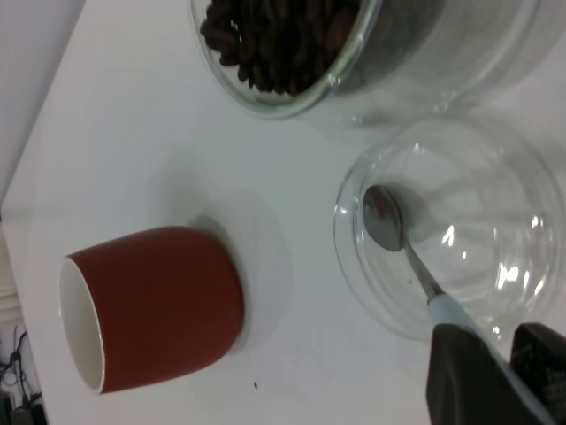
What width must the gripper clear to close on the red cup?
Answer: around 113 mm
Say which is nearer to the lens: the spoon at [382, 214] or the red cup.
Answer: the spoon
